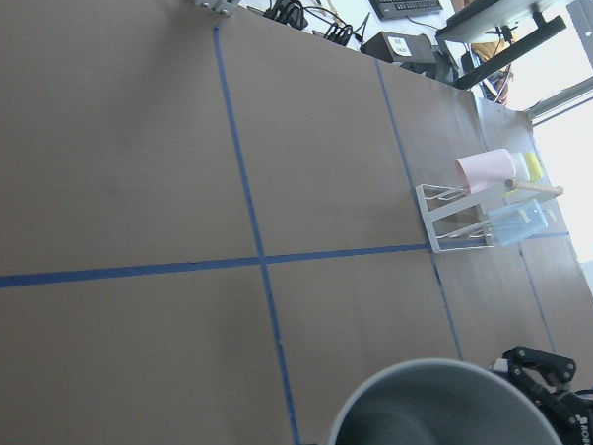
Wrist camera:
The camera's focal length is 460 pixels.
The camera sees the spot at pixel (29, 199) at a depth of 42 cm.
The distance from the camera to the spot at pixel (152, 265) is 48 cm.
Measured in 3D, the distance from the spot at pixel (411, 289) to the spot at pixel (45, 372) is 56 cm.
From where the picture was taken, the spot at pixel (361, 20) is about 117 cm away.
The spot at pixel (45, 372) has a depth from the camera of 38 cm.
